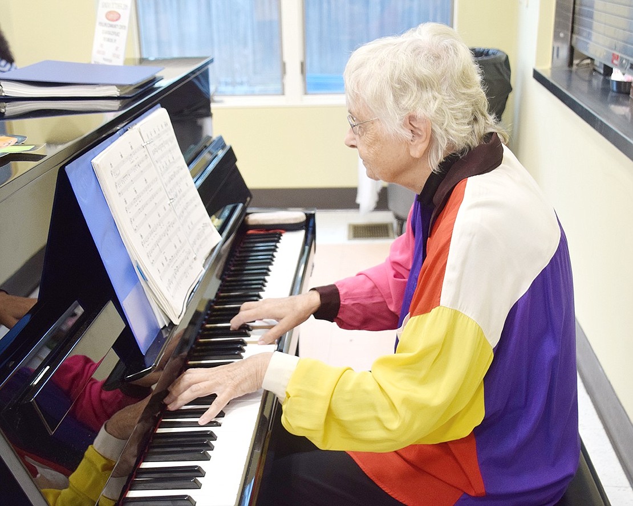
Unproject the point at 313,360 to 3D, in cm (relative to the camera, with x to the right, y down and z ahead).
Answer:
(0, 20, 127)

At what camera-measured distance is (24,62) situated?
464 centimetres

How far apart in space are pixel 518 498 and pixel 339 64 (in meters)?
3.87

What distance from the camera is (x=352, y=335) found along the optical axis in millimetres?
3180

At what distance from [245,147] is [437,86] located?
3586 mm

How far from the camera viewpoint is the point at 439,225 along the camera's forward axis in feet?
4.08

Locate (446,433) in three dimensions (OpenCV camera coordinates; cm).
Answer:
(24, 33, 125)

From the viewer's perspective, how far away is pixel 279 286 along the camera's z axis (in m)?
1.85

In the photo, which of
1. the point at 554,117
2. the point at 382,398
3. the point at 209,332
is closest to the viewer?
the point at 382,398

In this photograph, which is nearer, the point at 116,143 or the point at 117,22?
the point at 116,143

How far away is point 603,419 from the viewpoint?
2445 millimetres

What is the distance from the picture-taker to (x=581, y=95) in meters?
2.85

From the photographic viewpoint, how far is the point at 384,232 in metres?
4.43

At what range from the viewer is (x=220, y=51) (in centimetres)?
475

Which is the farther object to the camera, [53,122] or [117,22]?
[117,22]

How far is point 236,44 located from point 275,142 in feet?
2.39

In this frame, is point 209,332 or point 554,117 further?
point 554,117

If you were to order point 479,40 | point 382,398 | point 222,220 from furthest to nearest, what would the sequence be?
point 479,40
point 222,220
point 382,398

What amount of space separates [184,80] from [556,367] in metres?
1.33

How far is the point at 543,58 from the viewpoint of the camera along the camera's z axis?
147 inches

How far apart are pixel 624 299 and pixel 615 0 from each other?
1.30 m

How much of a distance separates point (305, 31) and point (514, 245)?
3794mm

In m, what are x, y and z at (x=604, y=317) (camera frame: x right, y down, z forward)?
(1.06, 0.24, 2.52)
